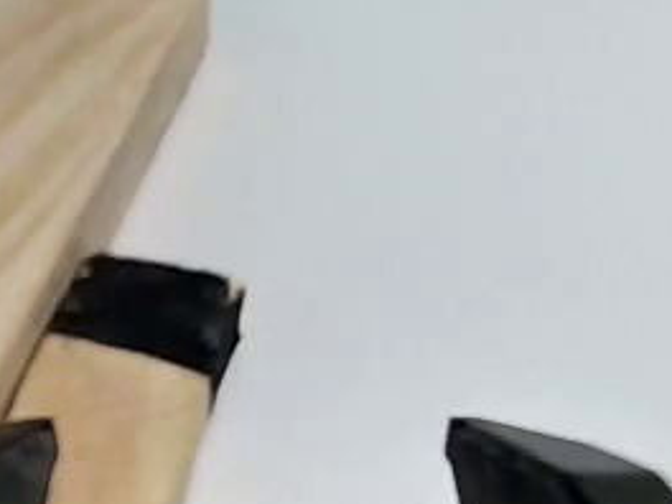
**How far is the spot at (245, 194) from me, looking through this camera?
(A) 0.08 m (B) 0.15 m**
(B)

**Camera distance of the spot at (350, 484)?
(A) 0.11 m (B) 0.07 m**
(A)

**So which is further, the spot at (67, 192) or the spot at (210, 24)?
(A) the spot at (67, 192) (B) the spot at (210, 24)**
(B)

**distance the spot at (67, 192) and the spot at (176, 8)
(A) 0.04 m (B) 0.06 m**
(B)

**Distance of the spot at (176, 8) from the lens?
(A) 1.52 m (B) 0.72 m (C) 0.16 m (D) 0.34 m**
(C)

